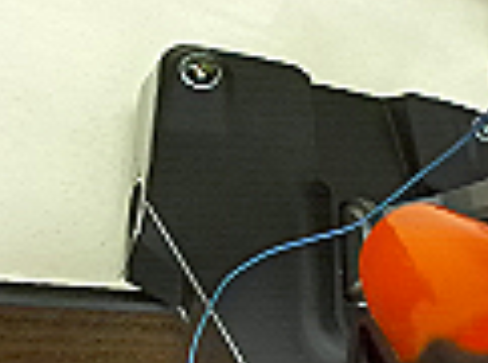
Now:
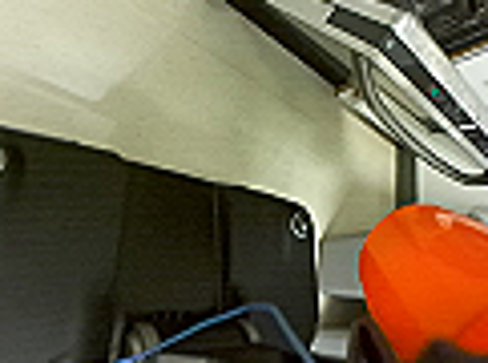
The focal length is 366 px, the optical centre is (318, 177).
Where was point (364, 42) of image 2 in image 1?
out of view
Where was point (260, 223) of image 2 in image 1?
[440, 129]
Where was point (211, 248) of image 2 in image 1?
[396, 156]
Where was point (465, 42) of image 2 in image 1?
out of view
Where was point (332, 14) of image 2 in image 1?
out of view
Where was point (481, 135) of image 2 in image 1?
out of view
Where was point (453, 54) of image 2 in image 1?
out of view
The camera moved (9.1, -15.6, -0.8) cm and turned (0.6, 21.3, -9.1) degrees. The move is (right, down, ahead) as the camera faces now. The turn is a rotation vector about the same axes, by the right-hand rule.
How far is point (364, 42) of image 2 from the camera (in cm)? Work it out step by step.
In image 1: out of view, so can't triangulate
Estimated depth ~ 50.6 cm
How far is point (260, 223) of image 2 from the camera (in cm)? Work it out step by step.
In image 1: (440, 129)
Lens distortion: small
With the camera's turn undone = (440, 129) rotated by (-0.6, -21.3, 9.1) degrees = (306, 144)
Shift in y = 144 - 223 = -79 px
Pixels from centre = 144 - 177 = -33 px
Depth = (focal length * move down - pixels from centre * move ahead) / shift = (366 * (-15.6) - (-33) * (-0.8)) / (-79) = (-5709.6 - 26.4) / (-79) = -5736 / (-79) = 72.6 cm
